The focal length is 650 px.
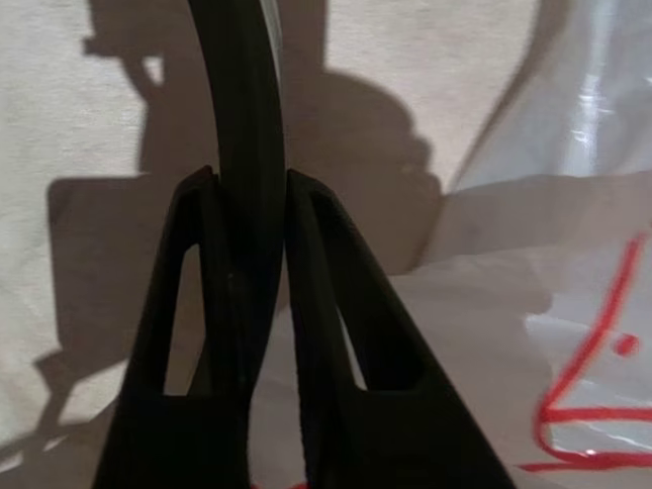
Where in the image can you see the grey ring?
(243, 82)

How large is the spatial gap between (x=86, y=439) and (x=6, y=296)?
5.3 cm

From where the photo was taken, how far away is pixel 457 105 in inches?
7.27

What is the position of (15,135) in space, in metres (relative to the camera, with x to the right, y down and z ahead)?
(-0.085, -0.030, 0.167)

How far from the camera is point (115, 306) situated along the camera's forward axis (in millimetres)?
187

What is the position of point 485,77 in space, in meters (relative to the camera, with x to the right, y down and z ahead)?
(0.042, -0.045, 0.183)

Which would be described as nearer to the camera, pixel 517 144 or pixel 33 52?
pixel 33 52

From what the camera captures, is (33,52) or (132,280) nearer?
(33,52)

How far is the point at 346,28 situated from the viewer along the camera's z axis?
0.574ft

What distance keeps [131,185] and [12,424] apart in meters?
0.087

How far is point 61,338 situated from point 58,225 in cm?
3.6

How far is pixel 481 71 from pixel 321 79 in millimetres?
43

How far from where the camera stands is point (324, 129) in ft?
0.597

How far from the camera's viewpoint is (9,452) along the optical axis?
7.73 inches

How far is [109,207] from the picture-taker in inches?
7.00

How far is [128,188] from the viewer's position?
6.97 inches

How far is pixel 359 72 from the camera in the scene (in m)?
0.179

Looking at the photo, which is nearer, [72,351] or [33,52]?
[33,52]
